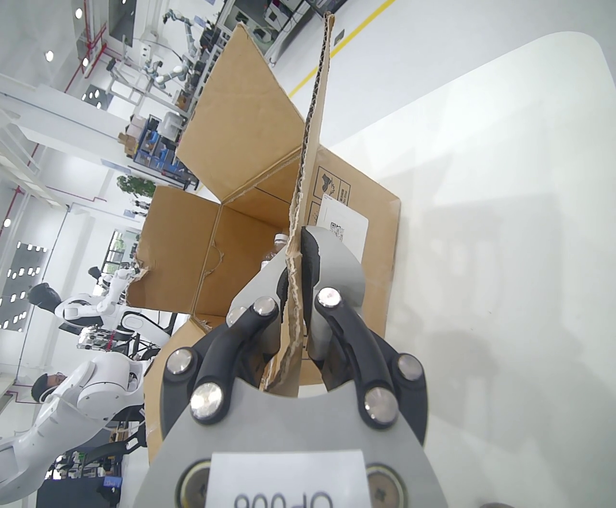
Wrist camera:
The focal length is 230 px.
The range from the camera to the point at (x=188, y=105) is 400.4 cm.
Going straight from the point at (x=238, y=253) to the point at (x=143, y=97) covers 542.6 cm.
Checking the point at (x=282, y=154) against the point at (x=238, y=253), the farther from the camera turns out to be the point at (x=238, y=253).
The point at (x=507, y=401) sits 17.5 cm from the camera.
